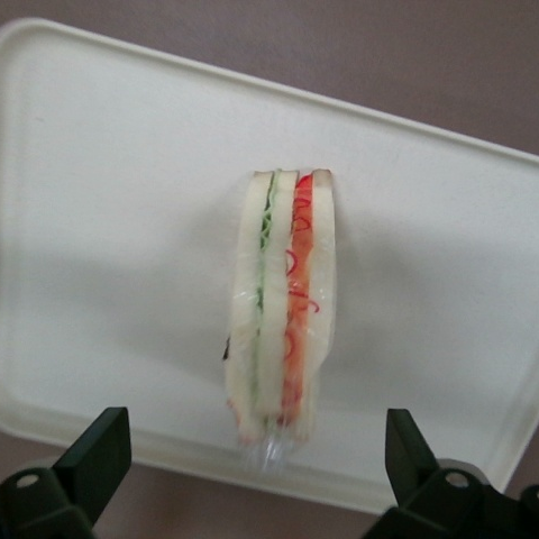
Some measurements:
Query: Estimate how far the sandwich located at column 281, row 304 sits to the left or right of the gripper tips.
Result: 7 mm to the right
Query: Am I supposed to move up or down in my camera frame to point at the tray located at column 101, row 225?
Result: up
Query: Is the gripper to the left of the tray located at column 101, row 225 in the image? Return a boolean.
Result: false
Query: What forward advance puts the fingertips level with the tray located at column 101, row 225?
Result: 114 mm
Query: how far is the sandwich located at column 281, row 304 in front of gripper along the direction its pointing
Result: 46 mm
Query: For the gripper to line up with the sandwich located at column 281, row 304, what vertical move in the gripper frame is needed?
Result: 31 mm up
